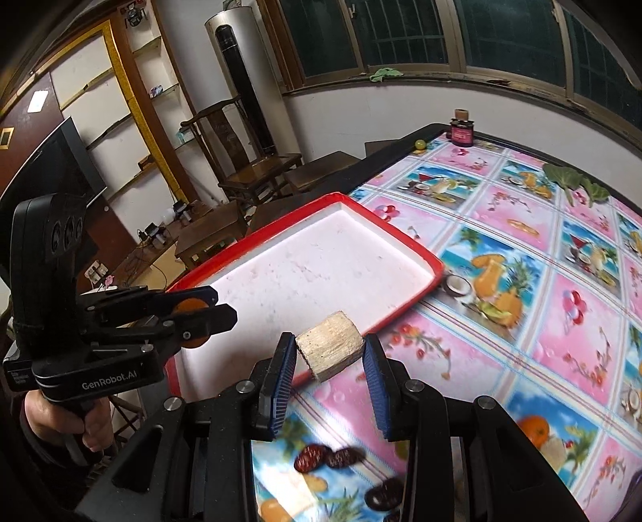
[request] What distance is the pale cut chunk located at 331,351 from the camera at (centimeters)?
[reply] 10.8
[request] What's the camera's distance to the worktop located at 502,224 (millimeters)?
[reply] 277
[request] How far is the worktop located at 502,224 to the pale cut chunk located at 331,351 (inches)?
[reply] 12.3
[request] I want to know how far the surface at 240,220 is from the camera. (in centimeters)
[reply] 110.8
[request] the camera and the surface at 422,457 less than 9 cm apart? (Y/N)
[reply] Y.
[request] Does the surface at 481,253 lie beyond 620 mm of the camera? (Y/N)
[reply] N.
